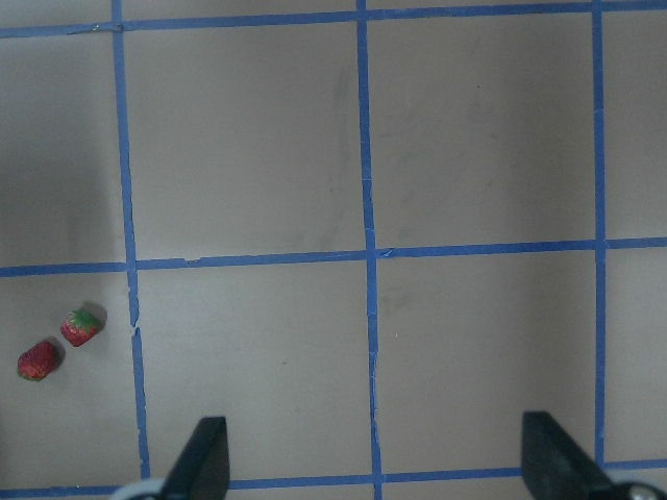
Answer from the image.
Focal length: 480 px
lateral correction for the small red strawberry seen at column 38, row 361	left
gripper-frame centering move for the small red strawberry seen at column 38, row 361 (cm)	31 to the left, then 8 down
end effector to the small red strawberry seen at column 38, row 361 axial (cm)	30
